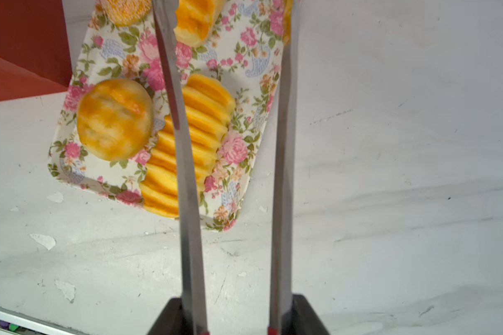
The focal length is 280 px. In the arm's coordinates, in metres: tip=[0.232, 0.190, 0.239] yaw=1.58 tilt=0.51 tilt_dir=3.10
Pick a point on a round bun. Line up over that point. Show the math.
Round bun: pixel (113, 114)
Going straight down, the gripper lands at: (229, 210)
Offset right in the picture: about -0.114 m
Offset up in the picture: about 0.093 m
Picture right, in the arm's axes = (cos(yaw), sin(yaw)) = (cos(1.58), sin(1.58)) = (-0.009, 1.000)
Picture up, in the arm's axes = (-sin(yaw), cos(yaw)) = (-1.000, -0.009)
Move = offset right * picture right + offset up * picture up = -0.114 * (-0.009, 1.000) + 0.093 * (-1.000, -0.009) = (-0.092, -0.115) m
Target = tip + move = (0.232, 0.190) + (-0.092, -0.115) = (0.140, 0.075) m
Distance to move = sqrt((-0.092)^2 + (-0.115)^2) = 0.147 m
Lined up already (within 0.02 m)? 0.147 >= 0.02, so no
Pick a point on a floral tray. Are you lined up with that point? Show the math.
Floral tray: pixel (237, 56)
Going straight down, the gripper lands at: (229, 210)
Offset right in the picture: about 0.008 m
Offset up in the picture: about 0.167 m
Picture right, in the arm's axes = (cos(yaw), sin(yaw)) = (cos(1.58), sin(1.58)) = (-0.009, 1.000)
Picture up, in the arm's axes = (-sin(yaw), cos(yaw)) = (-1.000, -0.009)
Move = offset right * picture right + offset up * picture up = 0.008 * (-0.009, 1.000) + 0.167 * (-1.000, -0.009) = (-0.167, 0.006) m
Target = tip + move = (0.232, 0.190) + (-0.167, 0.006) = (0.065, 0.196) m
Distance to move = sqrt((-0.167)^2 + 0.006^2) = 0.167 m
Lined up (within 0.02 m)? 0.167 >= 0.02, so no
